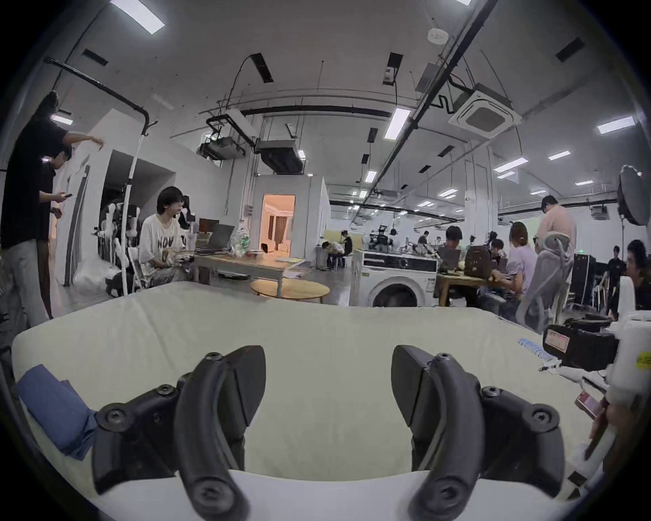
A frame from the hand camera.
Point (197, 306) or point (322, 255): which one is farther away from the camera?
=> point (322, 255)
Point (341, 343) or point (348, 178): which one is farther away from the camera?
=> point (348, 178)
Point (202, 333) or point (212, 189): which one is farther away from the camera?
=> point (212, 189)
